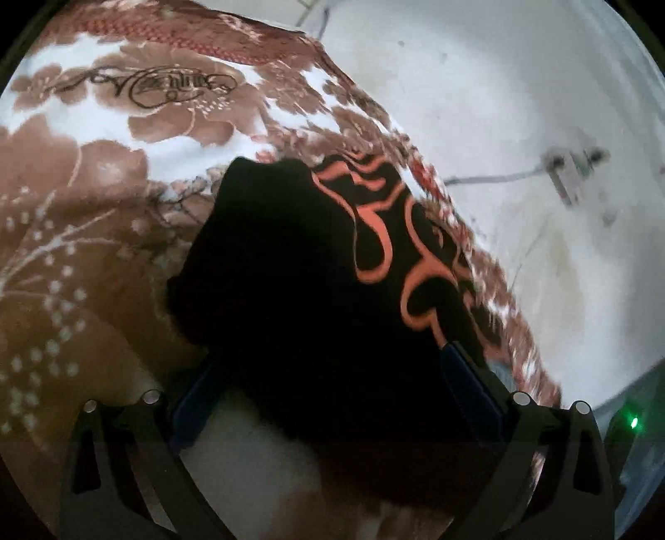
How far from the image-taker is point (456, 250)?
0.934 ft

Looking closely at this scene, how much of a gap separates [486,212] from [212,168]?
75.2cm

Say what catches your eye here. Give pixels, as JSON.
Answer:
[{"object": "blanket", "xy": [82, 187]}]

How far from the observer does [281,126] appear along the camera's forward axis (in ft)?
0.76

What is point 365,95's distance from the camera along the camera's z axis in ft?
1.95

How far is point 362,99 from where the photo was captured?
1.933 feet

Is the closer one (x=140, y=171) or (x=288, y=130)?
(x=140, y=171)

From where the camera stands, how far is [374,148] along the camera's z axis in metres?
0.48

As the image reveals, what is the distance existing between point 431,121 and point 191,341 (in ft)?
2.57

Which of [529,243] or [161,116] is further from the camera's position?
[529,243]

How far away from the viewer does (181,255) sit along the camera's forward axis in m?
0.11

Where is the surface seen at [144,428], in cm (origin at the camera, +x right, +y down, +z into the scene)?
(-5.5, 4.4, 4.7)

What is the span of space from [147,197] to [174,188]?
0.061 feet

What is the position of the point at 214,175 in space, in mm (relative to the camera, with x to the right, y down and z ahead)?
(-78, -63, 141)

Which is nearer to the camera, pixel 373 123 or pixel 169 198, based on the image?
pixel 169 198

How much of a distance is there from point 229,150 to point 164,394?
0.530 ft

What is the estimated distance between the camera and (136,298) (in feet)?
0.27

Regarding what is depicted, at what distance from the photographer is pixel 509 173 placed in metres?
0.58
